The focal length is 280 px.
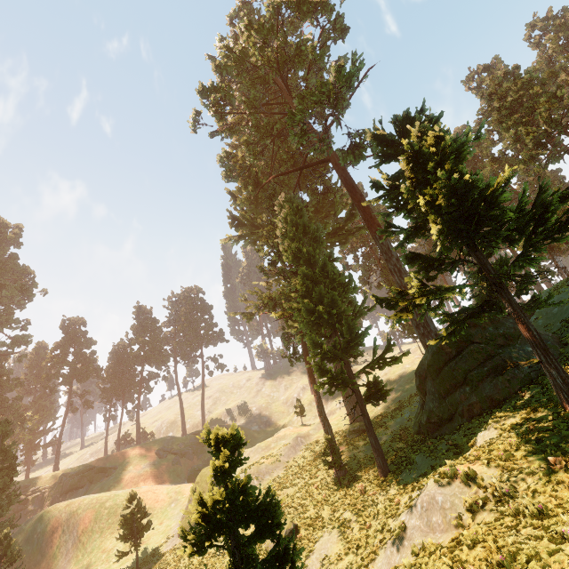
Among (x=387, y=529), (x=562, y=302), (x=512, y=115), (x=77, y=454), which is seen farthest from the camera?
(x=77, y=454)

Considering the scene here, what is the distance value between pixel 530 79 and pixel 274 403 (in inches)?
2803

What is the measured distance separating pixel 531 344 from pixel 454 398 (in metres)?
8.96

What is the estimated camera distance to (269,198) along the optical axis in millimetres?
34875

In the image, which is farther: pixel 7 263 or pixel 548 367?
pixel 7 263

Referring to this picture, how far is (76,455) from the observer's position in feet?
246

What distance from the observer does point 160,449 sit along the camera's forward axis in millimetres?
51281

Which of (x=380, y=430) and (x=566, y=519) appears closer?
(x=566, y=519)

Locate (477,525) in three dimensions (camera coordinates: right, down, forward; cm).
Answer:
(562, 701, 827)

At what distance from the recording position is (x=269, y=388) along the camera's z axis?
77500 millimetres

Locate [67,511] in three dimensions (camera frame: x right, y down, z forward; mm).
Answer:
(-26742, 27945, 35000)

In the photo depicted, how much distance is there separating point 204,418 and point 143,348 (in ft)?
68.7

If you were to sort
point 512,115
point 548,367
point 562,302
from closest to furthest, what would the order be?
1. point 548,367
2. point 562,302
3. point 512,115

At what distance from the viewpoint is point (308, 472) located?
2634cm

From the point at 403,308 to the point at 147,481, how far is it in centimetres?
5196

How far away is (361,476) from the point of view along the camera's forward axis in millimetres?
21703

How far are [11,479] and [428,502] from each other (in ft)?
139

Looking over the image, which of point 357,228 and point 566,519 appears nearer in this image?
point 566,519

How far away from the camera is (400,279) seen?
2464 cm

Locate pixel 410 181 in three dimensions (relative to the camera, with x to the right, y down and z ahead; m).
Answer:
(5.69, -4.64, 12.86)

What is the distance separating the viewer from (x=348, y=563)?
1288 cm

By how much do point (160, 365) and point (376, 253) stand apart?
54502 mm

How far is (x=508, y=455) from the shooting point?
384 inches
